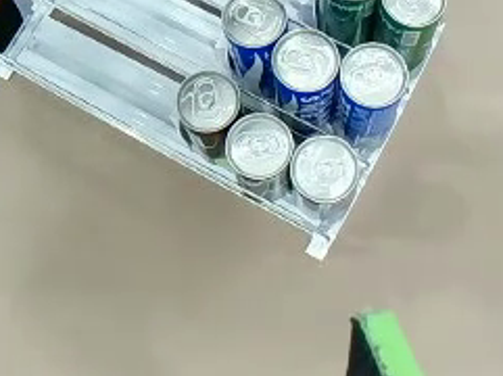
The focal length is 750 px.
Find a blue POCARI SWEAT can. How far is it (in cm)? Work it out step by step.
Location: (372, 76)
Edge pixels: (340, 91), (403, 97)
Size in pixels = √((403 - 340)² + (97 - 91)²) = 63 px
Real size ≈ 4.8 cm
Depth = focal length × real size / size in pixels = 750 × 4.8 / 63 = 57.1 cm
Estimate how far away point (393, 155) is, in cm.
66.6
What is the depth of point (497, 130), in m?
0.653
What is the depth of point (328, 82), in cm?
55.2
